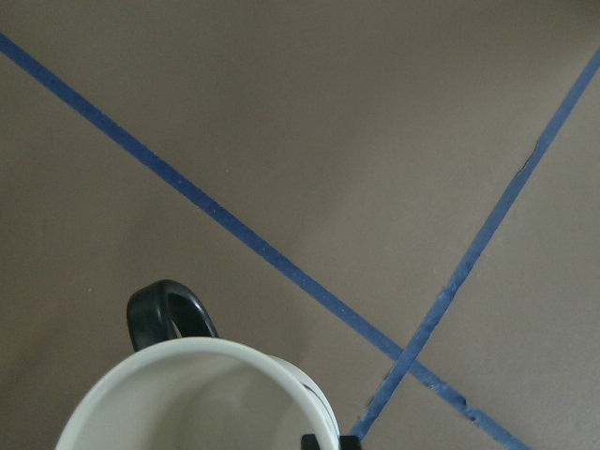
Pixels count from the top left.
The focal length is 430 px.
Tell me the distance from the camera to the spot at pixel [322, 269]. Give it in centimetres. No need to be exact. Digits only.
28

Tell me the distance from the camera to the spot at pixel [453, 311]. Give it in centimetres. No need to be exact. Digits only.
29

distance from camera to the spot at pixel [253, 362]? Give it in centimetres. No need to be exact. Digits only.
16

